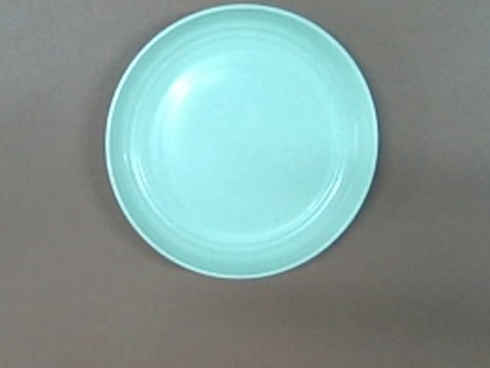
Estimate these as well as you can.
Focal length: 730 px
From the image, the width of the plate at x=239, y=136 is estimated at 0.198 metres.
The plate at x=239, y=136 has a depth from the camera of 0.551 metres.
